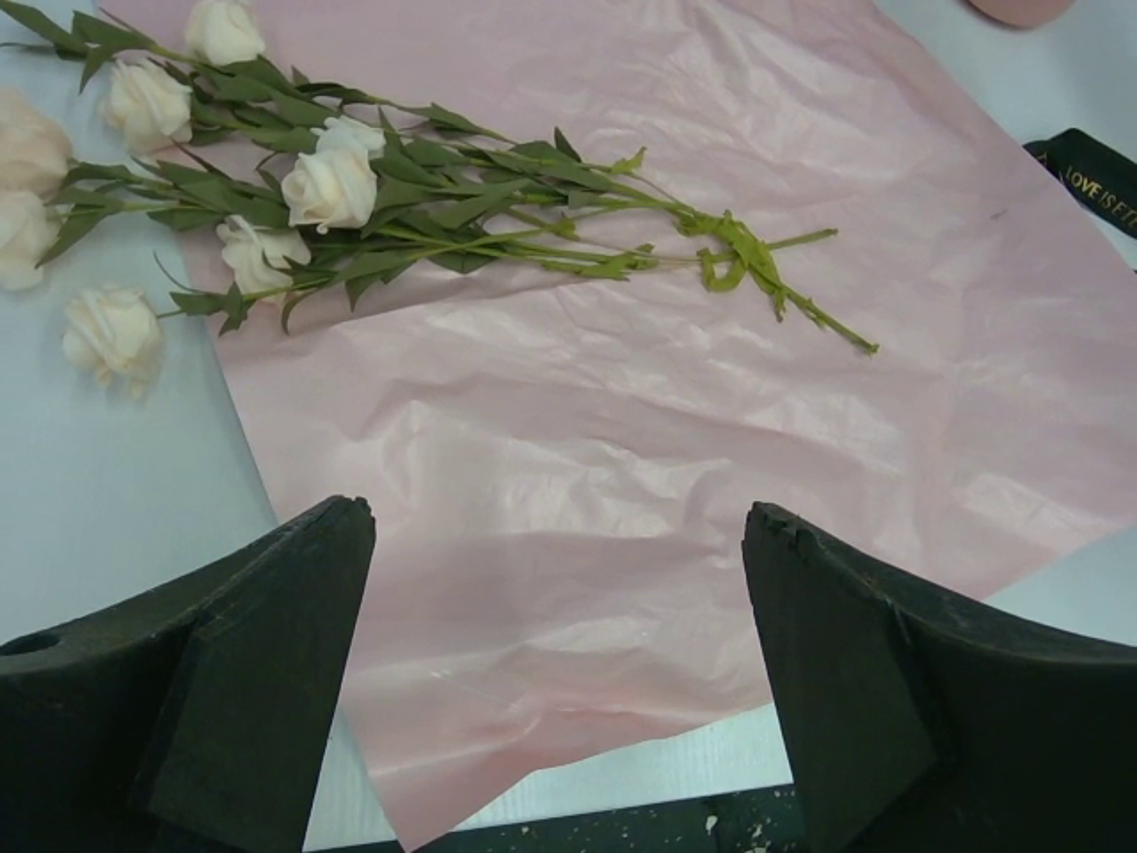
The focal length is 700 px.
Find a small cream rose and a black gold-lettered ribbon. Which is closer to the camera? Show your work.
Small cream rose: pixel (148, 102), depth ≈ 33.6 cm
Black gold-lettered ribbon: pixel (1098, 176), depth ≈ 53.0 cm
Compare the depths: 33.6 < 53.0
Answer: small cream rose
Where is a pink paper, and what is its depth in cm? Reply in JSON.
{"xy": [558, 445], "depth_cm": 36.2}
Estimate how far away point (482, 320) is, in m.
0.376
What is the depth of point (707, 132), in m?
0.460
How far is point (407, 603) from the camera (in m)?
0.318
